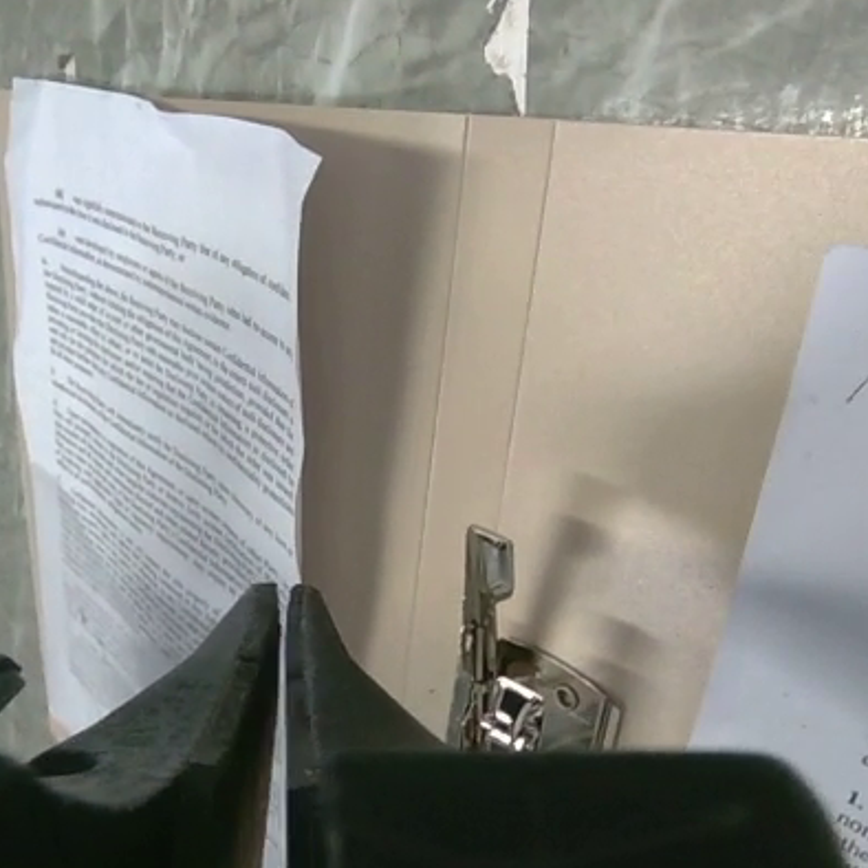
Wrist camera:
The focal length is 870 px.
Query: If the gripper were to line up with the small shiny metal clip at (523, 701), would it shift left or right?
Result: right
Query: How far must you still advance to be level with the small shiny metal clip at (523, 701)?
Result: about 0.6 cm
